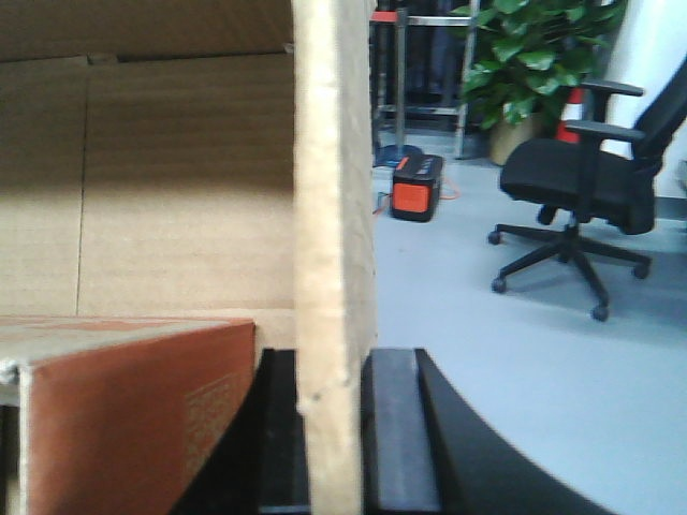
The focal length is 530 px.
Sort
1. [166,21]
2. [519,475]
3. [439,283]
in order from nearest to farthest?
[519,475]
[166,21]
[439,283]

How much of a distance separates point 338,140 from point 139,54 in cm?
24.0

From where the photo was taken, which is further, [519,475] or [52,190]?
[52,190]

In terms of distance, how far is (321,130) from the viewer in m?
0.09

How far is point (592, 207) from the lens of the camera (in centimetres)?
158.2

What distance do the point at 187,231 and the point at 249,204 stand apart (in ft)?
0.12

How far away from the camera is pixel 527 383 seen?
1511 mm

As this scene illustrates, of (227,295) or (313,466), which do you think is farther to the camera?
(227,295)

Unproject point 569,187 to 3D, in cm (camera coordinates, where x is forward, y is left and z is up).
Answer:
(164.5, -69.8, 16.3)

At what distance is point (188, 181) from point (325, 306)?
219mm

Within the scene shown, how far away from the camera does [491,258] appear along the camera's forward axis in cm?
211.4

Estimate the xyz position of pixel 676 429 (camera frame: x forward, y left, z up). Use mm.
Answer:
(1354, -845, -482)

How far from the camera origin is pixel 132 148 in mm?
288

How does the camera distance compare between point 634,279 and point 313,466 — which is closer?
point 313,466

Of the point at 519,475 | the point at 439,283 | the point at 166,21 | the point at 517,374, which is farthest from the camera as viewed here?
the point at 439,283

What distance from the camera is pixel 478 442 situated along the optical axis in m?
0.07

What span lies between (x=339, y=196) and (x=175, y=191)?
0.712ft

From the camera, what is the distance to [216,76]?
0.28 meters

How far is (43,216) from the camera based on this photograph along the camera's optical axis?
290mm

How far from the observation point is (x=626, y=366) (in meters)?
1.55

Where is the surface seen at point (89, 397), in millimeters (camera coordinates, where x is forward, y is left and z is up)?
(146, 69, -43)

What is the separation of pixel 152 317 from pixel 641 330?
176.1 centimetres
